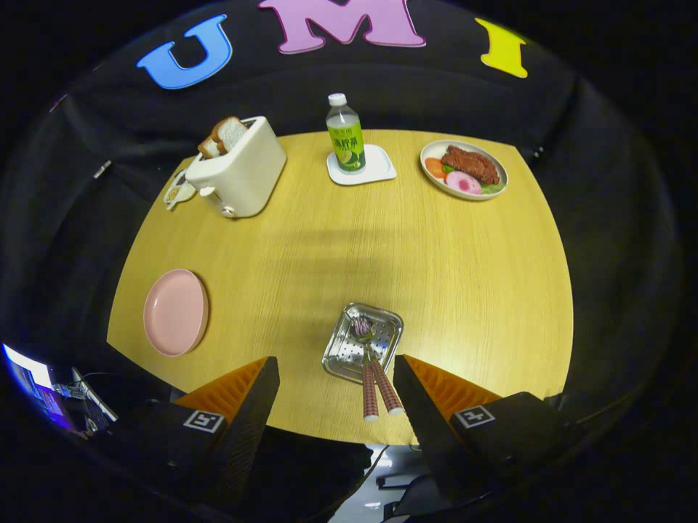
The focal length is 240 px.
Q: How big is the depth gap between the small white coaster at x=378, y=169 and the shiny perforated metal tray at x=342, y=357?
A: 17.7cm
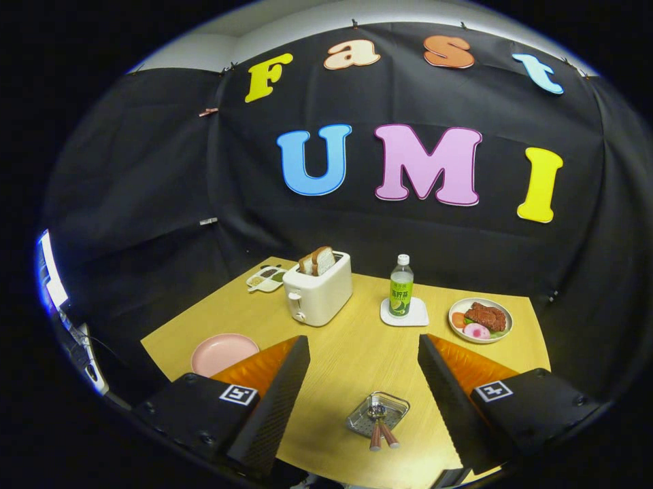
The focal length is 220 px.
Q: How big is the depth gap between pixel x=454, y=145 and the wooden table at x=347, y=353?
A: 9.1cm
